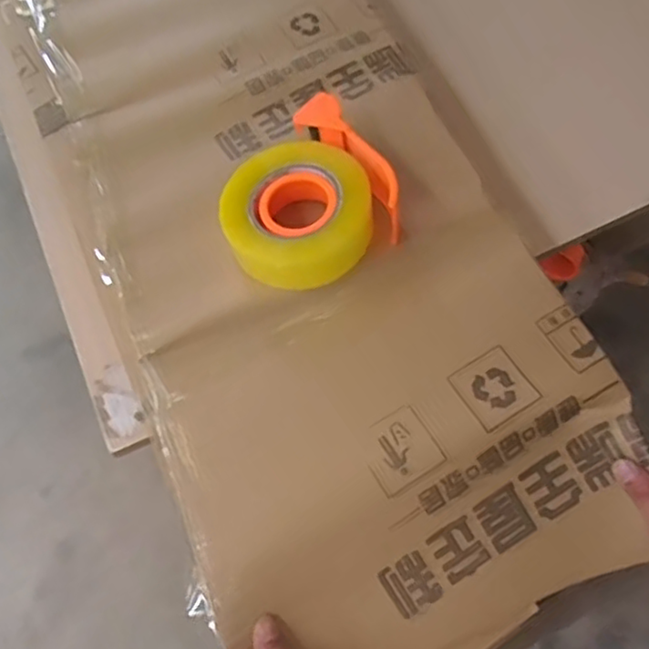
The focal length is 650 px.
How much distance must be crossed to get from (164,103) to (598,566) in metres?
0.613

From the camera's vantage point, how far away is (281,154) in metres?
0.593

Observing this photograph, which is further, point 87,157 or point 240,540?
point 87,157

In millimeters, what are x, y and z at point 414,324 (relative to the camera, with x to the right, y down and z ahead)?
(79, 0, 567)

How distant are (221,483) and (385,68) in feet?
1.520

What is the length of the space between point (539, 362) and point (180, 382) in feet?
1.013

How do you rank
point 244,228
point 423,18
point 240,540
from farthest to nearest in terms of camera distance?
point 423,18
point 244,228
point 240,540

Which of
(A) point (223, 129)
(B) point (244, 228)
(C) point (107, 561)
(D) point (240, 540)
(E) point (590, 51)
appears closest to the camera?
(D) point (240, 540)

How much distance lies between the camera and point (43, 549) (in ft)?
4.311

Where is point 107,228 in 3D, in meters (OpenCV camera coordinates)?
(-0.218, -0.097, 0.649)

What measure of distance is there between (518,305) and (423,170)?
0.537ft

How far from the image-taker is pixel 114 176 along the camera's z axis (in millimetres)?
669

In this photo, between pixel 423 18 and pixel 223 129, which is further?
pixel 423 18

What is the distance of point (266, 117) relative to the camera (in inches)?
26.70

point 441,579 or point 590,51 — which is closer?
point 441,579

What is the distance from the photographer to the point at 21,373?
4.739 ft

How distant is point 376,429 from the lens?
53.1cm

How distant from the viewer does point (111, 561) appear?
1.271 metres

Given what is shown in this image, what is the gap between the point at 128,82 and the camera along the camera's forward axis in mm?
703

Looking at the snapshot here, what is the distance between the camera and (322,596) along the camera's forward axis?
1.694 feet

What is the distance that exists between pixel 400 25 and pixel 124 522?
1.030m

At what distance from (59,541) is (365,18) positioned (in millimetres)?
1137

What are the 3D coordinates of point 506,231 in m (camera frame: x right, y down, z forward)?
(0.168, -0.085, 0.597)
